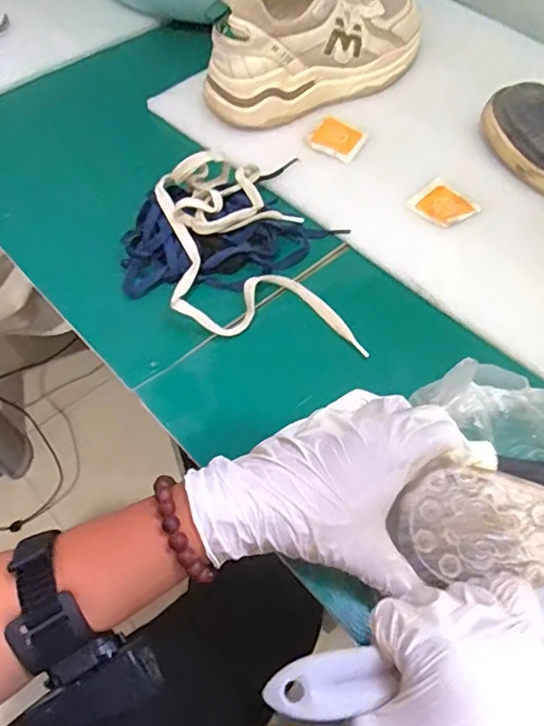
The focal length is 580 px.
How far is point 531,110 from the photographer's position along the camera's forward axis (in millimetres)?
493

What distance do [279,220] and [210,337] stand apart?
0.113m

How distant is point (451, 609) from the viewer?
0.249 meters

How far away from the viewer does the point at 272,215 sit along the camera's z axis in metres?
0.460

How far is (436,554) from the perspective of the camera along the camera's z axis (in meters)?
0.313

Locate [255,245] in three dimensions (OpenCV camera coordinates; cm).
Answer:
(-1.3, -9.2, 45.8)

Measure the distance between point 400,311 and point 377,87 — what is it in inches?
10.46

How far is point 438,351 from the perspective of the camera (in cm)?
43.3

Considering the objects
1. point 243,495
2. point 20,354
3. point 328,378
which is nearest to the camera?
point 243,495

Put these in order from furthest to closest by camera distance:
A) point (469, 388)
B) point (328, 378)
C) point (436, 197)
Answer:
point (436, 197), point (328, 378), point (469, 388)

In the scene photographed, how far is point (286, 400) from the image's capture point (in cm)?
42.9

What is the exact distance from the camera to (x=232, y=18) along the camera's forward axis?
480 mm

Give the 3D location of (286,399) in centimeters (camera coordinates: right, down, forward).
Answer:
(1.1, 2.7, 43.0)

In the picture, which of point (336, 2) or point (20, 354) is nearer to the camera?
point (336, 2)

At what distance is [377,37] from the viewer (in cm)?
55.2

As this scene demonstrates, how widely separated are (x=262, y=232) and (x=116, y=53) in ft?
1.051

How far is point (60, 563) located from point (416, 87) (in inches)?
21.25

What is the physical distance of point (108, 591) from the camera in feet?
0.984

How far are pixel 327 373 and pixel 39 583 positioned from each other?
237 millimetres

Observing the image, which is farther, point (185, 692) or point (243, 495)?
point (185, 692)

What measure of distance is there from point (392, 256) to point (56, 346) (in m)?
0.989

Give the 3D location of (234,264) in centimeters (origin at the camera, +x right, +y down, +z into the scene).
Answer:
(-2.9, -7.6, 45.1)

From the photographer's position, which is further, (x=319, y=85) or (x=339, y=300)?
(x=319, y=85)
